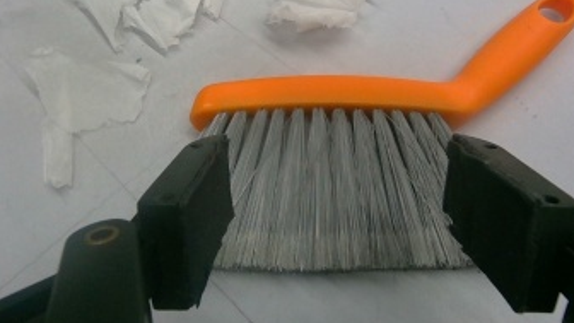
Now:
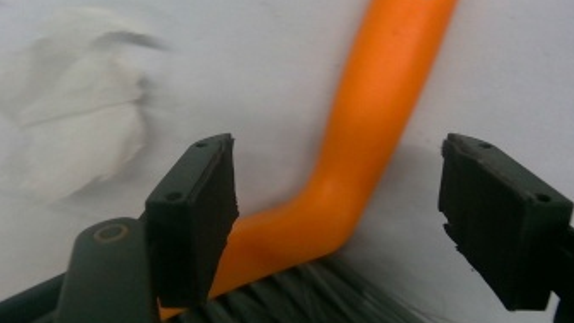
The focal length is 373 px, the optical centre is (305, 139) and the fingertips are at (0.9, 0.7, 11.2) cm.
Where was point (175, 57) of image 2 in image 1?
[380, 11]
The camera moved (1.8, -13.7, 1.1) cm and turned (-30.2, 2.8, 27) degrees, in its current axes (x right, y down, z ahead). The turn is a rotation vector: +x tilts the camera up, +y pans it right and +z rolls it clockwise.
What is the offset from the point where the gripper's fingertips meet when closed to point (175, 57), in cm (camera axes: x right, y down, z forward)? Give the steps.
Same point in image 1: (380, 11)
Lens distortion: small
Corrected for the turn = (380, 11) rotated by (30.2, -2.8, -27) degrees = (234, -312)
Parallax in y = -312 − 57 = -369 px
Pixels from centre = -312 − 139 = -451 px
Depth = (focal length × move down − pixels from centre × move ahead) / parallax = (373 × (-13.7) − (-451) × 1.1) / (-369) = (-5110.1 − (-496.1)) / (-369) = -4614 / (-369) = 12.5 cm
Right of the camera = (x − centre x) × depth / focal length = (175 − 305) × 12.5 / 373 = -4.4 cm
Down from the camera = (y − centre y) × depth / focal length = (57 − 139) × 12.5 / 373 = -2.7 cm
Offset = (right, down, depth) − fingertips = (-4.4, -2.7, 12.5) − (0.9, 0.7, 11.2) = (-5.3, -3.4, 1.3) cm
Would the fingertips close on that exact spot? no
